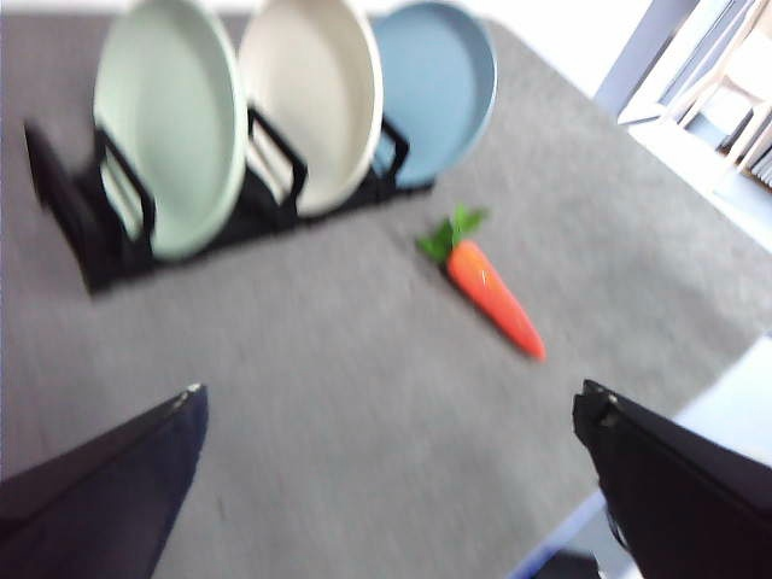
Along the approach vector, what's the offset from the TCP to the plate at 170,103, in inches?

15.4 inches.

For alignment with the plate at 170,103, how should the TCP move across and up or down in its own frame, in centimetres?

Left 19.5 centimetres and up 5.7 centimetres.

